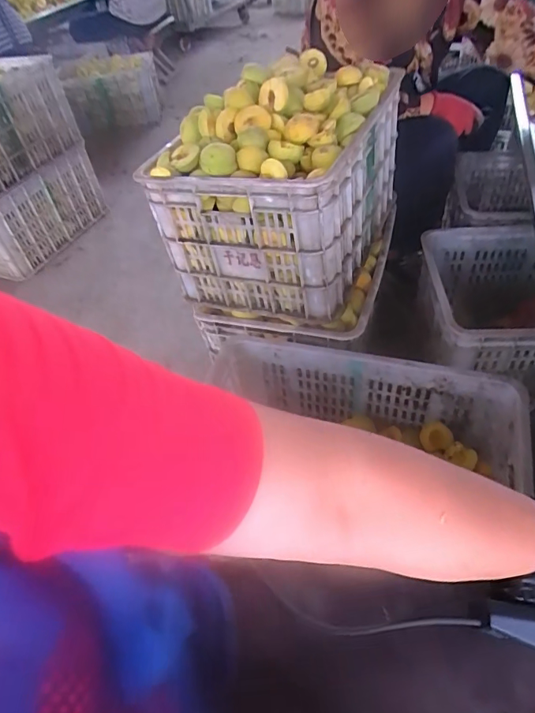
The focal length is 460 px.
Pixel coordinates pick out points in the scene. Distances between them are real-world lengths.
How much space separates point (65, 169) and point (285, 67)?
148.5 cm

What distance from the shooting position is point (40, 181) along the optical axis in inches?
70.03

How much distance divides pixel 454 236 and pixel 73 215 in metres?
1.620

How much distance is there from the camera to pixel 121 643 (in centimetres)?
26.9

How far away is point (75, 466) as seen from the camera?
0.174 metres

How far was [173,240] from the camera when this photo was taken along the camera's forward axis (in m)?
0.851

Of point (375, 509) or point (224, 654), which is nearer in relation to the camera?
point (375, 509)

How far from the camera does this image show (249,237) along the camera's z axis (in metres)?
0.755

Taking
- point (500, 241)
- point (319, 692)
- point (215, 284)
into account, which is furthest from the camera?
point (500, 241)

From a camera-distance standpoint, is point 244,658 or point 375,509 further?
point 244,658

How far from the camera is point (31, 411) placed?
169 millimetres

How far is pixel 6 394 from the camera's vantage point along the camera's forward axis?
163 millimetres

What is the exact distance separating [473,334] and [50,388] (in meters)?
0.817

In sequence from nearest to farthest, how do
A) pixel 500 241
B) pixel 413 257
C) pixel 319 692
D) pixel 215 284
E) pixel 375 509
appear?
pixel 375 509 → pixel 319 692 → pixel 215 284 → pixel 500 241 → pixel 413 257

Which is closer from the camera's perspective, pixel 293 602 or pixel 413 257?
pixel 293 602

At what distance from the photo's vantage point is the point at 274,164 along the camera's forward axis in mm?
689

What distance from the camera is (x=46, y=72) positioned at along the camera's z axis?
1832mm

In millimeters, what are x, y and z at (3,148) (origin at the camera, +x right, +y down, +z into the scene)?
(-932, -734, 1609)

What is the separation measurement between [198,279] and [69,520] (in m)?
0.776

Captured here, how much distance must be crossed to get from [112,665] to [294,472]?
146mm

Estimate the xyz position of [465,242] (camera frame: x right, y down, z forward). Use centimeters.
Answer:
(47.5, -27.3, 109.2)

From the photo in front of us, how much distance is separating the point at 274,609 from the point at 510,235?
1.009 m

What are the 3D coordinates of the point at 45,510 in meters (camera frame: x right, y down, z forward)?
(-0.081, 0.056, 0.165)
